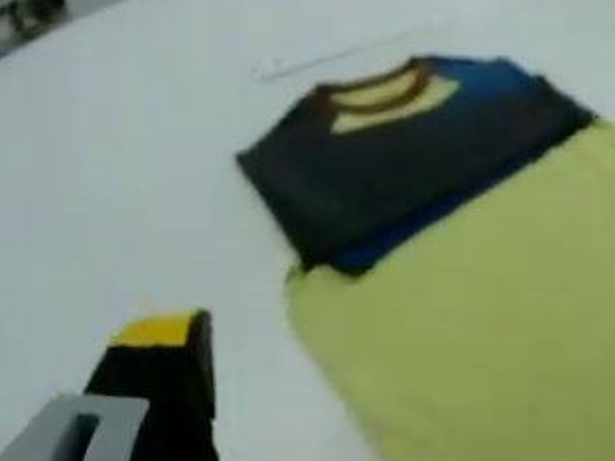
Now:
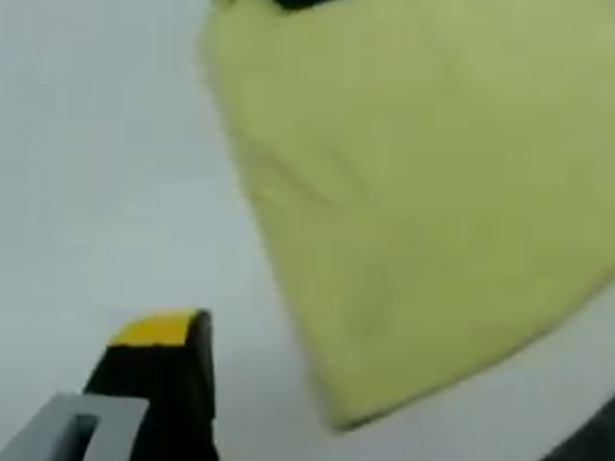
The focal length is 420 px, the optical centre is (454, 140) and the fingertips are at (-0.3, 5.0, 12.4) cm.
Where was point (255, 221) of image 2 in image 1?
out of view
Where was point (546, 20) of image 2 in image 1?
[579, 193]
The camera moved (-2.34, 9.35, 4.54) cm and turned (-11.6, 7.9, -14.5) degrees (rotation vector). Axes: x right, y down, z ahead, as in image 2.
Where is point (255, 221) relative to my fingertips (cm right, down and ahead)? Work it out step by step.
Same point in image 1: out of view, so can't triangulate
Depth ≈ 15.6 cm
Right of the camera ≈ -8.2 cm
Down from the camera ≈ 3.3 cm
From the fingertips = (right, down, depth) - fingertips = (-8.2, 3.3, 15.6) - (-0.3, 5.0, 12.4) = (-7.9, -1.7, 3.2) cm
Would closing now pinch that exact spot? no
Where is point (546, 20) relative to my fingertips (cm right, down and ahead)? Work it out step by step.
Same point in image 1: (579, 193)
Lens distortion: too large to triangulate
Depth ≈ 32.1 cm
Right of the camera ≈ 7.4 cm
Down from the camera ≈ -9.6 cm
From the fingertips = (right, down, depth) - fingertips = (7.4, -9.6, 32.1) - (-0.3, 5.0, 12.4) = (7.7, -14.6, 19.7) cm
Would closing now pinch that exact spot? no
